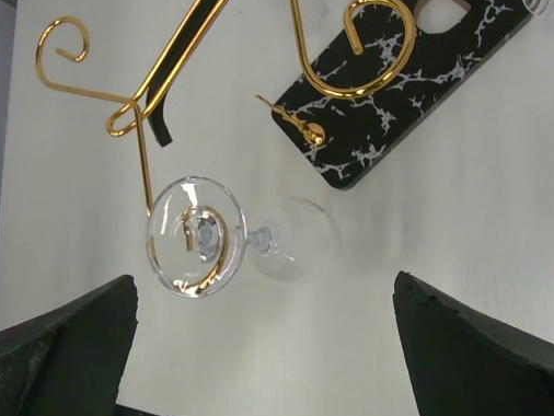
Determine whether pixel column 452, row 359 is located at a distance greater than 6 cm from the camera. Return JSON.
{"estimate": true}
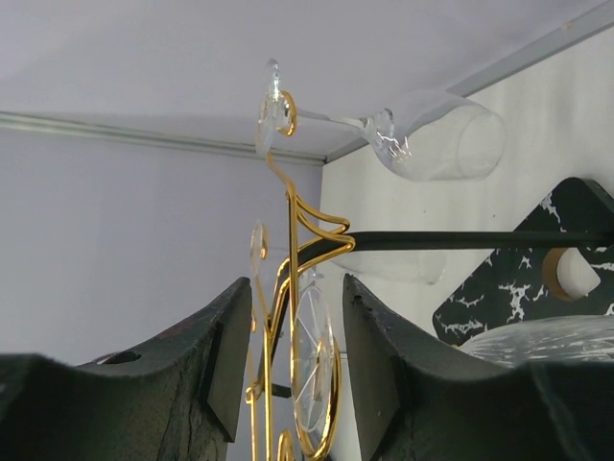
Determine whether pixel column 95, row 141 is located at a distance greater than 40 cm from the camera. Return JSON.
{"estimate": true}
